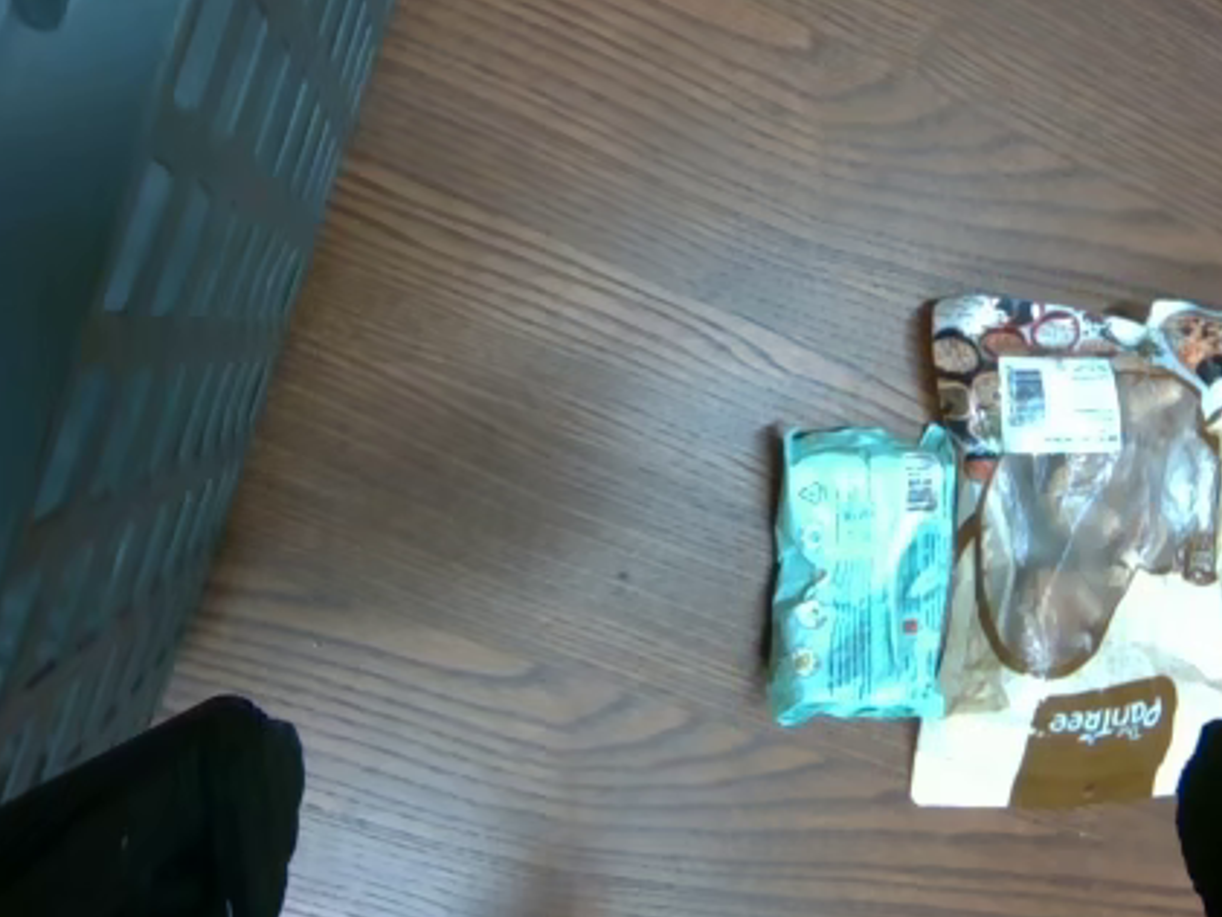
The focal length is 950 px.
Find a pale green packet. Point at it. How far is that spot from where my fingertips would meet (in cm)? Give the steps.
Where the fingertips would meet: at (725, 757), depth: about 9.5 cm
Pale green packet: at (869, 483), depth: about 38.2 cm
Forward = object depth - fingertip depth = 38.2 - 9.5 = 28.7 cm
Right of the fingertips: about 5.5 cm
Down from the fingertips: about -1.0 cm
Total distance = sqrt(forward^2 + right^2 + down^2) = sqrt(28.7^2 + 5.5^2 + (-1.0)^2) = 29.2 cm
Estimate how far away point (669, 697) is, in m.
0.396
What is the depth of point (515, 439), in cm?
37.7
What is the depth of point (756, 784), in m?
0.405
